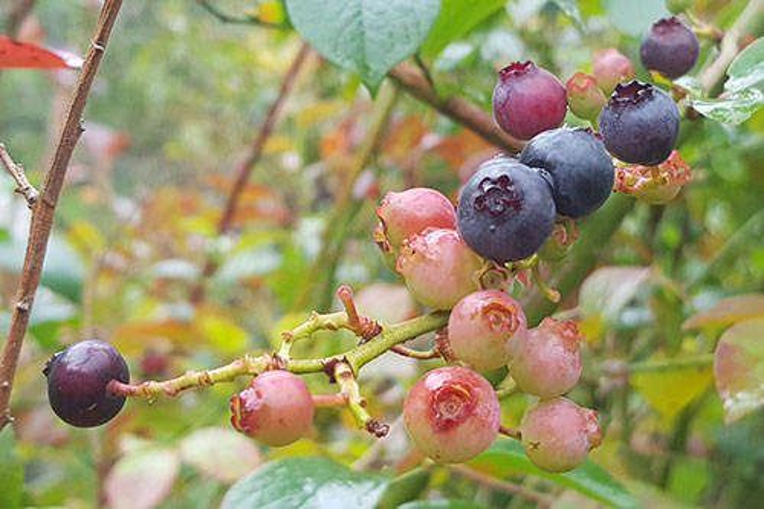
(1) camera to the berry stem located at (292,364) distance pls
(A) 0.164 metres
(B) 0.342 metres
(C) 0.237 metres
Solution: A
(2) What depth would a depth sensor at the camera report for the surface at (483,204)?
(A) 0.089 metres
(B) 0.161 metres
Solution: B
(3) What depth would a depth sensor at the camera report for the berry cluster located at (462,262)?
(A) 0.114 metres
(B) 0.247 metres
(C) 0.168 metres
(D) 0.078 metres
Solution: C
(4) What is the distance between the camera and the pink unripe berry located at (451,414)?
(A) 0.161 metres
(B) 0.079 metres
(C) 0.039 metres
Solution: A
